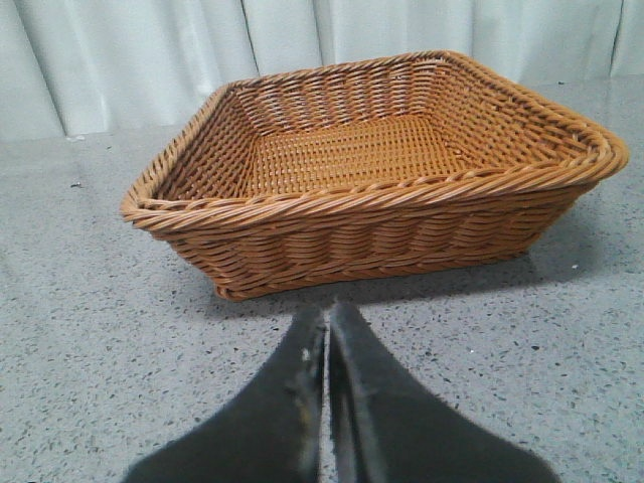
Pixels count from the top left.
[request] What's the camera's distance to the point at (546,220)?
[reply] 246 mm
[request] What depth would a depth sensor at the camera report for the point at (371,140)?
[reply] 453 mm
[request] In three-dimensional space, how far apart are the point at (371,140) and the point at (345,137)?
[reply] 28 mm
[request] i need the depth for the point at (342,26)
[reply] 600 mm
[request] which is nearer, the point at (568,51) or the point at (282,145)
[reply] the point at (282,145)
[request] From the camera's point of view, is the point at (345,137) or the point at (143,303) farther away?
[reply] the point at (345,137)
